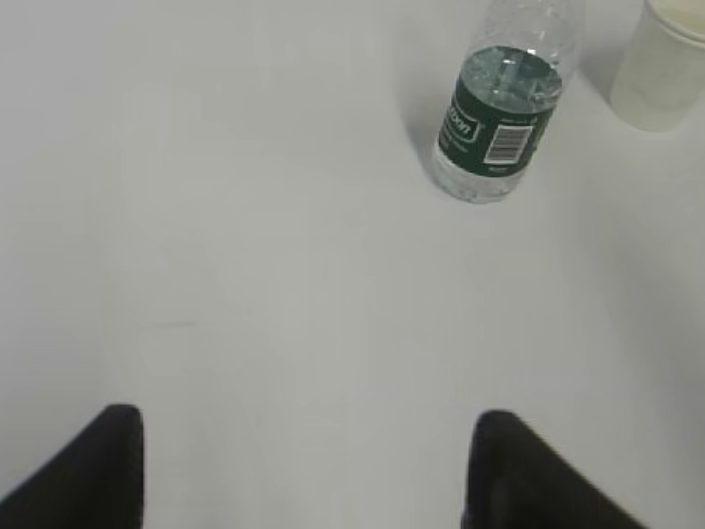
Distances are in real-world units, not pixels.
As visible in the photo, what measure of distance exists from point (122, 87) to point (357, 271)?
0.667 ft

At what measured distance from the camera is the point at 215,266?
41.1 centimetres

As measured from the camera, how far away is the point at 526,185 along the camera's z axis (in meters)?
0.482

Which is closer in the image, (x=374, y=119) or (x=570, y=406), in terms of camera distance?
(x=570, y=406)

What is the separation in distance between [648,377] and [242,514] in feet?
0.715

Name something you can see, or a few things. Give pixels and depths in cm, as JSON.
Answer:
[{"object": "bottle", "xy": [506, 81], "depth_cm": 39.6}]

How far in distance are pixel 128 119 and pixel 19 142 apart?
0.066 meters

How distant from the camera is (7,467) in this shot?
0.331 metres

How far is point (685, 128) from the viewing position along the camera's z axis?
53.7 cm

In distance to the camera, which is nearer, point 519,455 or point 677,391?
point 519,455

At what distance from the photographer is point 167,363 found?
373 millimetres

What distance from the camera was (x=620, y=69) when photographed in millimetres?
527

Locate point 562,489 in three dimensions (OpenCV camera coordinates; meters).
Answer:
(0.025, 0.027, 0.096)

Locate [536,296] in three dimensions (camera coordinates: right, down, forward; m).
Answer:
(0.100, 0.017, 0.430)

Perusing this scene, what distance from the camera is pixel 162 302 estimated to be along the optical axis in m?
0.393

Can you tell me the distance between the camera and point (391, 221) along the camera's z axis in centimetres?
44.9

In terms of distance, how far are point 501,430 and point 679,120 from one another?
472mm

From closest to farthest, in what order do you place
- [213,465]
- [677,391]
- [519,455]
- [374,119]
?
[519,455] < [213,465] < [677,391] < [374,119]
